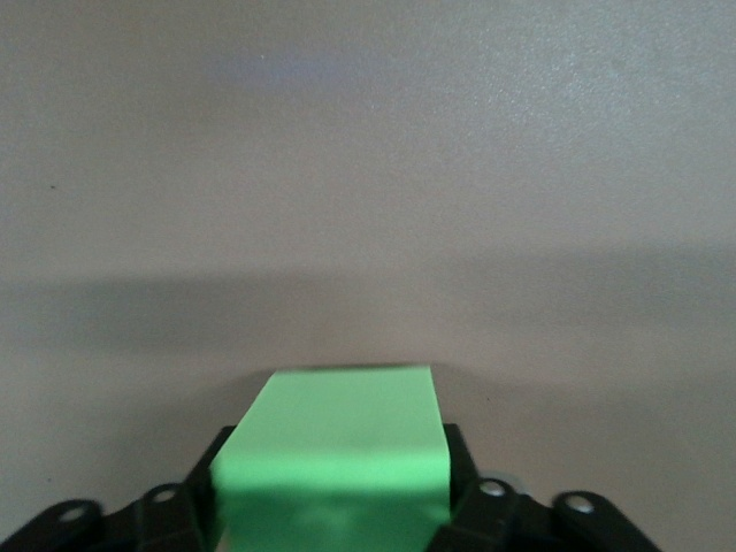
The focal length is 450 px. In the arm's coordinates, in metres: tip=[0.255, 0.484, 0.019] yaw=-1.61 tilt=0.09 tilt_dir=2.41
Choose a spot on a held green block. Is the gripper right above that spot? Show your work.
Held green block: pixel (328, 442)
Spot straight below the gripper: (341, 439)
Error right in the image ≈ 0.002 m
Error up in the image ≈ 0.023 m
Image right, in the arm's axes = (cos(yaw), sin(yaw)) = (cos(-1.61), sin(-1.61)) = (-0.039, -0.999)
Image up, in the arm's axes = (-sin(yaw), cos(yaw)) = (0.999, -0.039)
Move = error right * image right + error up * image up = 0.002 * (-0.039, -0.999) + 0.023 * (0.999, -0.039) = (0.023, -0.003) m
New position = tip + move = (0.255, 0.484) + (0.023, -0.003) = (0.278, 0.481) m
Length of the move = sqrt(0.023^2 + (-0.003)^2) = 0.023 m
Lined up (within 0.02 m)? 0.023 >= 0.02, so no
